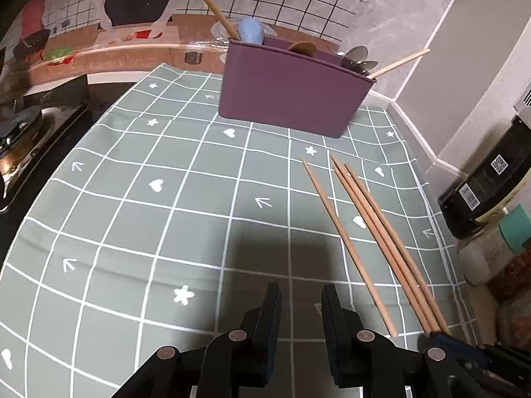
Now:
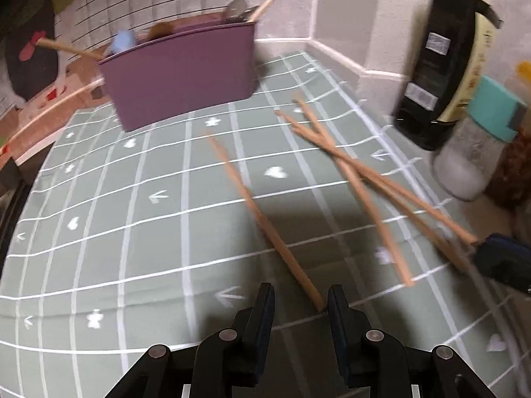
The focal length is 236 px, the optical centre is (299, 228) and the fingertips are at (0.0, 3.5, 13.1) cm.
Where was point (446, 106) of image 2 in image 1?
[485, 212]
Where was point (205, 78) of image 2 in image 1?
[314, 107]
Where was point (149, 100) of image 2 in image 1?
[259, 101]
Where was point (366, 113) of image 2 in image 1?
[425, 194]
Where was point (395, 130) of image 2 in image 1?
[442, 217]
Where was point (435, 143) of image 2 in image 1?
[463, 234]
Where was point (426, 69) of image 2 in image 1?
[482, 178]
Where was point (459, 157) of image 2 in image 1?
[479, 254]
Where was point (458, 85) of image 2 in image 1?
[499, 201]
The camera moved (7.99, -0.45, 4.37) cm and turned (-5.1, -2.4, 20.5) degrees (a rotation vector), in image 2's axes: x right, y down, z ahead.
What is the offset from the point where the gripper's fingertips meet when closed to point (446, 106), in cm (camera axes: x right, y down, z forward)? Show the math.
In image 1: (485, 212)
Lens distortion: too large to triangulate
Depth ≈ 18.4 cm
Right of the camera ≈ 15.1 cm
Down from the camera ≈ -12.5 cm
Offset = (right, down, depth) - fingertips = (15.1, -12.5, 18.4) - (0.0, 3.5, 13.1) = (15.1, -16.0, 5.3) cm
Is that point where the fingertips would close? no
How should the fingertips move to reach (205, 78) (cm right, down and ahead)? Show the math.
In image 1: (314, 107)
Lens distortion: too large to triangulate
Depth ≈ 21.8 cm
Right of the camera ≈ -11.0 cm
Down from the camera ≈ -17.4 cm
Offset = (right, down, depth) - fingertips = (-11.0, -17.4, 21.8) - (0.0, 3.5, 13.1) = (-11.0, -20.9, 8.7) cm
Is that point where the fingertips would close? no
